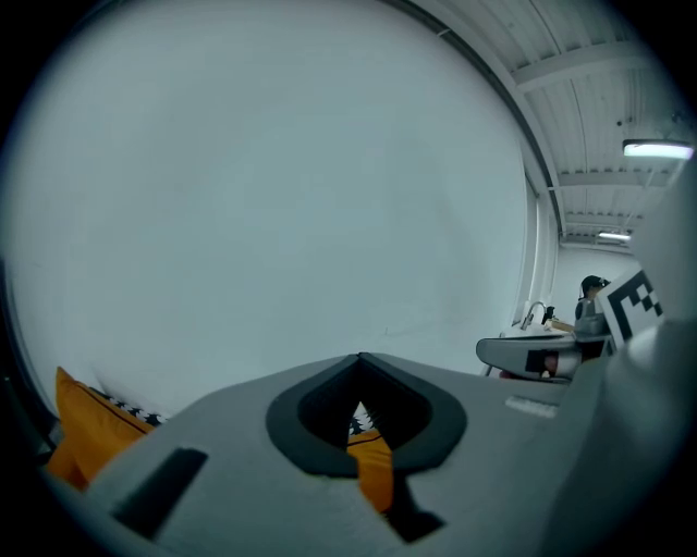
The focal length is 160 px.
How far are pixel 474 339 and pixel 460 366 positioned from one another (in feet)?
0.45

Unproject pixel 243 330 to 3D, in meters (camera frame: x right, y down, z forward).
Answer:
(-0.211, 0.105, 0.280)

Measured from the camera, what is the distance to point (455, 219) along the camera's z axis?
0.46 m

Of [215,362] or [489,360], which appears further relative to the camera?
[215,362]

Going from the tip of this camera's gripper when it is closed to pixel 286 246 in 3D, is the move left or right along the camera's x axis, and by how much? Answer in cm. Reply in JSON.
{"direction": "left", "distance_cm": 12.8}

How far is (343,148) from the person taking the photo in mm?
299

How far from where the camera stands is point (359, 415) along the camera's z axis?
0.42 metres

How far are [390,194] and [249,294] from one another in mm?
370

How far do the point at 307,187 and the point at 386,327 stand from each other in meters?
0.37

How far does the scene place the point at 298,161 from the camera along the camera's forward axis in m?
0.27

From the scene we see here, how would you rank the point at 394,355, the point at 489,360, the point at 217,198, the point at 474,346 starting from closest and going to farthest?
1. the point at 489,360
2. the point at 217,198
3. the point at 394,355
4. the point at 474,346

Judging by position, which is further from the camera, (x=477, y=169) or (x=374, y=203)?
(x=477, y=169)

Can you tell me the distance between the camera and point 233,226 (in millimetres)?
250

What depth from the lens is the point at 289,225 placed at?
28.8 centimetres

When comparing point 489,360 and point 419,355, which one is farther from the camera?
point 419,355

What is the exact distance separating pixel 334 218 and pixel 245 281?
0.689ft

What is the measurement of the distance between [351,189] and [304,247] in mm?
156

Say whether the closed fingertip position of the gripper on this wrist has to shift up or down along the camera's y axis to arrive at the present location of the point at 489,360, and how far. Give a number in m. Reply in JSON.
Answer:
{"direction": "down", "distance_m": 0.038}

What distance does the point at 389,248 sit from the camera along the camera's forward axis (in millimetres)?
378

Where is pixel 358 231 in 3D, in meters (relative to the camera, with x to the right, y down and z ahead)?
(0.016, -0.097, 0.342)

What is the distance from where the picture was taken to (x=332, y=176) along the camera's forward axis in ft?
0.99

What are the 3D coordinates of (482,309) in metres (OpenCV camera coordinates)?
(0.592, 0.148, 0.620)

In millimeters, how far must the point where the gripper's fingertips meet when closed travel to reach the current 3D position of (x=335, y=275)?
238

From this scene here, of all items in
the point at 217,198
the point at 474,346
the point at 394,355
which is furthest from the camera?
the point at 474,346

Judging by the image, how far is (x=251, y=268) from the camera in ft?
0.90

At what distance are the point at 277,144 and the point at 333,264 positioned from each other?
269 mm

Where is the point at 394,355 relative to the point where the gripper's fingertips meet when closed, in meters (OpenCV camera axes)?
(0.117, 0.173, 0.330)
